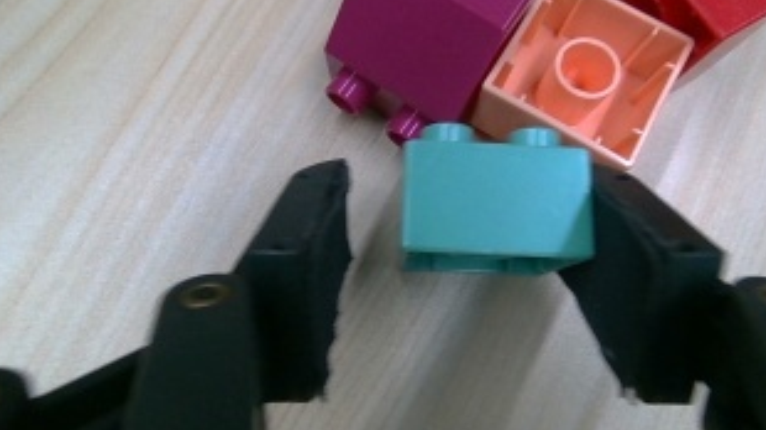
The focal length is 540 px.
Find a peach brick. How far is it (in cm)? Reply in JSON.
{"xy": [584, 70], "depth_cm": 11.2}
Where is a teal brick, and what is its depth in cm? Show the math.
Position in the image: (495, 198)
Edges: (404, 197), (592, 203)
Size in the image = √((592 − 404)² + (203 − 197)²) = 188 px
Physical size ≈ 2.8 cm
Distance from the camera = focal length × physical size / size in the image = 540 × 2.8 / 188 = 8.0 cm
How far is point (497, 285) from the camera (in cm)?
11.8
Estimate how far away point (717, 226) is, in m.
0.123
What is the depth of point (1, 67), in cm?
12.7
